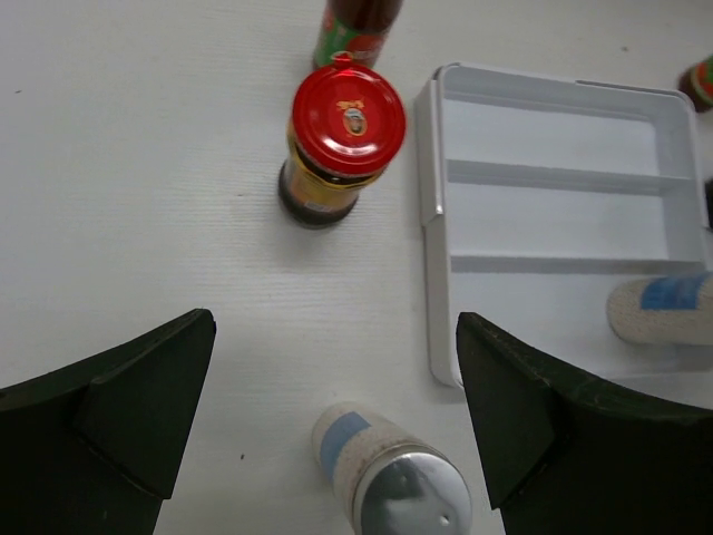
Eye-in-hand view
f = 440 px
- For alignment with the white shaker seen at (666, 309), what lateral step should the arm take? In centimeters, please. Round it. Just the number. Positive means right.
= 26
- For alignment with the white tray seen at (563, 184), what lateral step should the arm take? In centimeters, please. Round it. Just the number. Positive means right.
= 21
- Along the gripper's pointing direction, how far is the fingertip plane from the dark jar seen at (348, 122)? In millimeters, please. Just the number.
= 133
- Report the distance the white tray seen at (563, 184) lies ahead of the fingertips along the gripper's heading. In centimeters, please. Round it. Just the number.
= 25
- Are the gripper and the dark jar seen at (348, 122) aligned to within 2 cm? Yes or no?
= Yes
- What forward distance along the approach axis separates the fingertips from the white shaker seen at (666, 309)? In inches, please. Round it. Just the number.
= 5
